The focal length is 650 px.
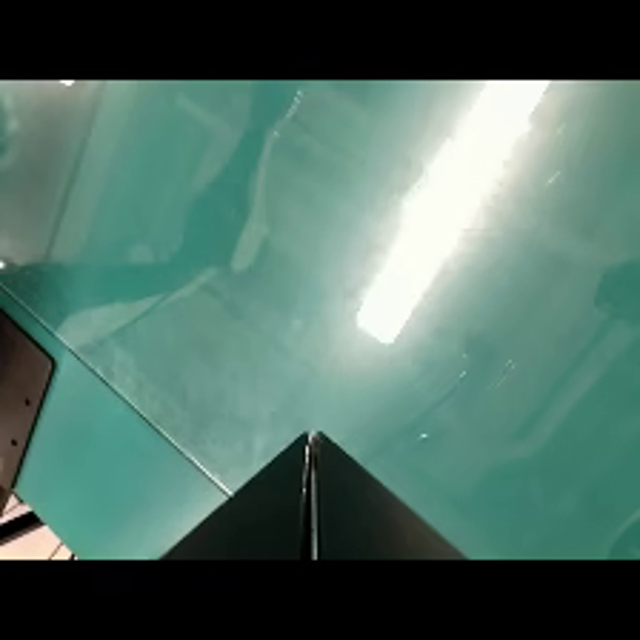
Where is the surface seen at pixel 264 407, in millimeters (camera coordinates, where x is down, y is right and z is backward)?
(37, -10, -469)

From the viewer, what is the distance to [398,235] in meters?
0.389

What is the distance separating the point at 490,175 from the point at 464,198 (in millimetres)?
18

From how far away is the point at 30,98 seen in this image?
522mm

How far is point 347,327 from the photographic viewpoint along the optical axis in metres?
0.420

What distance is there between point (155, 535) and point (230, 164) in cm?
31.7

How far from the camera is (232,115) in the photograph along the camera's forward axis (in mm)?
429

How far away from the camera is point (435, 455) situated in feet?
1.339

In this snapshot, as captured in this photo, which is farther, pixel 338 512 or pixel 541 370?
pixel 541 370

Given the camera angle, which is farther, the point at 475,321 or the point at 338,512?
the point at 475,321

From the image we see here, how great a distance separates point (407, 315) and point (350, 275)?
0.145 feet

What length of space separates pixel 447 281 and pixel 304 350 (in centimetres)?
10.8

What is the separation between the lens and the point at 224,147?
438 mm

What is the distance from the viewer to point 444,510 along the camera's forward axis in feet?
1.356

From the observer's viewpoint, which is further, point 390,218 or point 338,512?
point 390,218

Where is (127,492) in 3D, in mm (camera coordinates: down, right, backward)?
(119, -131, -567)

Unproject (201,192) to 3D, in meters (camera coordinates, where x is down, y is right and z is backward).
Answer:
(-0.113, -0.053, -0.456)

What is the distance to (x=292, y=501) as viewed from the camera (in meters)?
0.126

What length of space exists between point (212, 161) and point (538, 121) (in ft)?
0.684

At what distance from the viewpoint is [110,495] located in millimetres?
580

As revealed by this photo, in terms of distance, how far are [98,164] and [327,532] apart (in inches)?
17.67
